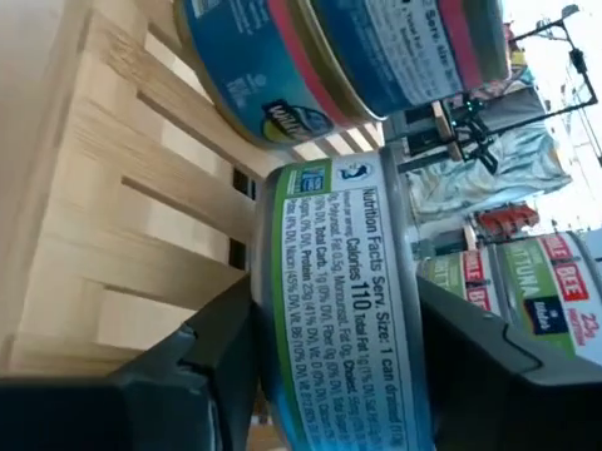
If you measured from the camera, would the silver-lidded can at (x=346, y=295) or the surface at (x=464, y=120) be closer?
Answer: The silver-lidded can at (x=346, y=295) is nearer the lens.
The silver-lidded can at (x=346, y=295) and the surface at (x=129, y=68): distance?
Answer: About 8.3 centimeters.
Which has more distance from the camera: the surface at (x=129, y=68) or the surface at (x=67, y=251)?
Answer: Looks like the surface at (x=129, y=68).
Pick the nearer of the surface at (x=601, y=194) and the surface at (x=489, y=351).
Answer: the surface at (x=489, y=351)
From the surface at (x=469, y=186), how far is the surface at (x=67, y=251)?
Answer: That's roughly 462.1 centimeters.
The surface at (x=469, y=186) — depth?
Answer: About 431.9 centimeters.
